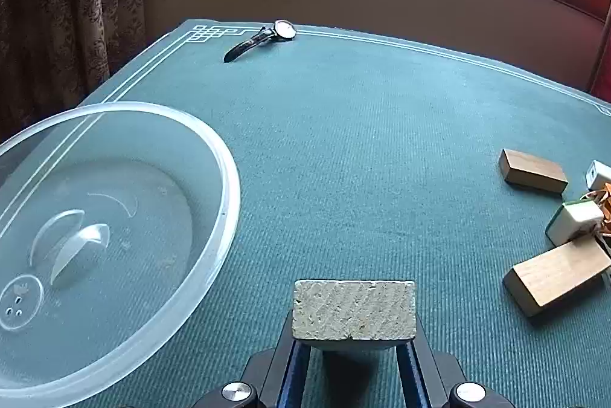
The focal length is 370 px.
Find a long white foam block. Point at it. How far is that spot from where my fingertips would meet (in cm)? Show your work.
Where the fingertips would meet: at (348, 318), depth ≈ 13.1 cm
Long white foam block: at (334, 314), depth ≈ 7.7 cm
Ahead = object depth - fingertip depth = 7.7 - 13.1 = -5.4 cm
Right of the fingertips ≈ -0.3 cm
Down from the fingertips ≈ -1.5 cm
Straight-line distance = √(ahead² + right² + down²) = √((-5.4)² + (-0.3)² + (-1.5)²) = 5.6 cm
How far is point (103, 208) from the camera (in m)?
0.201
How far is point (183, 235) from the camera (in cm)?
19.8
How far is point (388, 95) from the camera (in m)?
0.349
